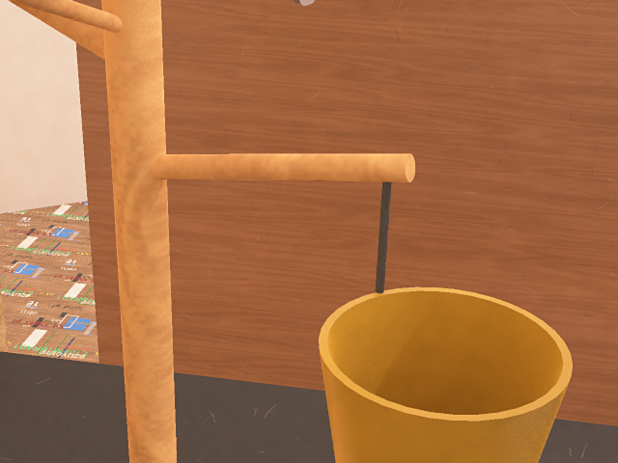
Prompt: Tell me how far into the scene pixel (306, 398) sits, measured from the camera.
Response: Roughly 0.629m

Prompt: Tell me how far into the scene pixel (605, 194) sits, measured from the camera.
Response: Roughly 0.777m

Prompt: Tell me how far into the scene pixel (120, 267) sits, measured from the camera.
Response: Roughly 0.384m

